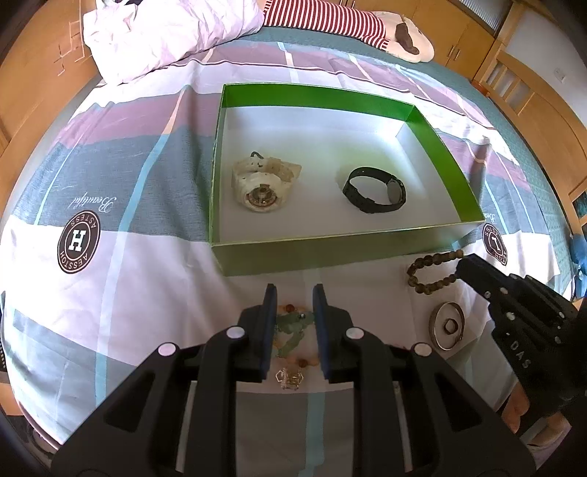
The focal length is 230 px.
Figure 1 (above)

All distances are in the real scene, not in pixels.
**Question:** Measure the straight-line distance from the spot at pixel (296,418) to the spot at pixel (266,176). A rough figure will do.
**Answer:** Around 9 inches.

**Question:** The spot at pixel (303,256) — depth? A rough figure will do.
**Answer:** Around 7 inches.

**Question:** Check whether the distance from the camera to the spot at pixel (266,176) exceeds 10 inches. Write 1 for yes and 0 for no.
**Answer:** 0

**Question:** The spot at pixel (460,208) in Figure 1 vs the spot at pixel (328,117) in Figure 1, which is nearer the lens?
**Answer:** The spot at pixel (460,208) in Figure 1.

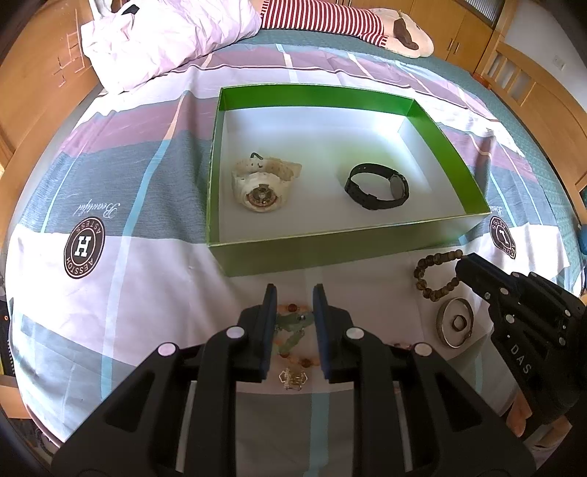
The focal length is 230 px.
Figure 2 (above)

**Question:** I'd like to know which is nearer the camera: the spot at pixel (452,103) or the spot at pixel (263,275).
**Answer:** The spot at pixel (263,275).

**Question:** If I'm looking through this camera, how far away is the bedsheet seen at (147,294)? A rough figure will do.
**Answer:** Around 7 inches.

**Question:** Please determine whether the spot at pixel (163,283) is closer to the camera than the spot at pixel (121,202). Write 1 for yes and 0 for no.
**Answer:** 1

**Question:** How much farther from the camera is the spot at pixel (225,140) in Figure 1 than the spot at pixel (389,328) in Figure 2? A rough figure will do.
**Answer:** 3 inches.

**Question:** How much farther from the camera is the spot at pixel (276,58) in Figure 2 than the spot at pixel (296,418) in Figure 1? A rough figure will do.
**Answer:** 11 inches.

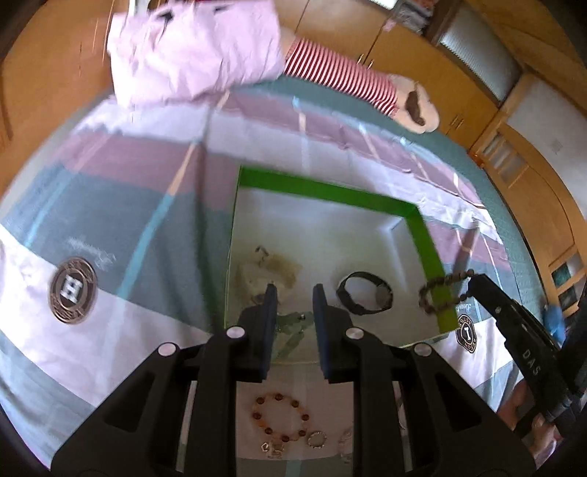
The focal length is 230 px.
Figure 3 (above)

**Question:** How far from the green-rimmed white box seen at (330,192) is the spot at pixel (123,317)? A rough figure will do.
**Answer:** Around 11 inches.

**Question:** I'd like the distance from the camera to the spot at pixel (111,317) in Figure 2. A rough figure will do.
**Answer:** Around 6 inches.

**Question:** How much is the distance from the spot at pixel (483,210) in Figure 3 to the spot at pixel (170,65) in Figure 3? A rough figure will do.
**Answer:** Around 43 inches.

